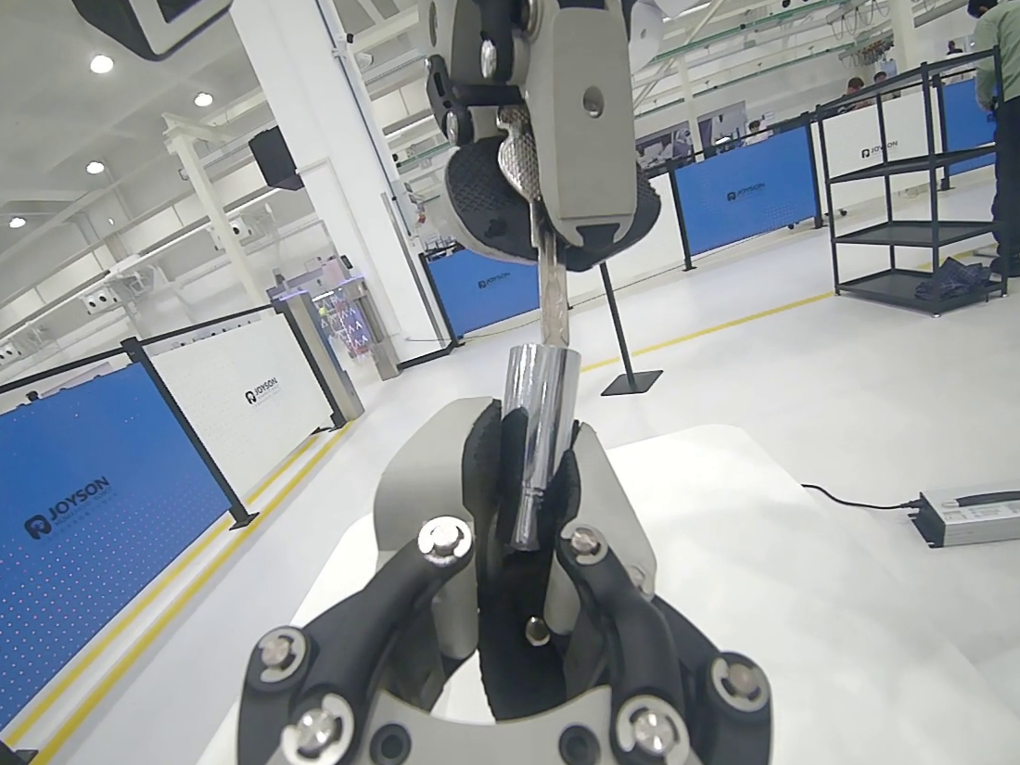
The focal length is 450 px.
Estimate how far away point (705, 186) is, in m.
4.538
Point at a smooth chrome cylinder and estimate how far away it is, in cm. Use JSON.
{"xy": [542, 375], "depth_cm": 11.3}
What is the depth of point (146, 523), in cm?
211.4
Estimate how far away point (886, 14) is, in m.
4.705
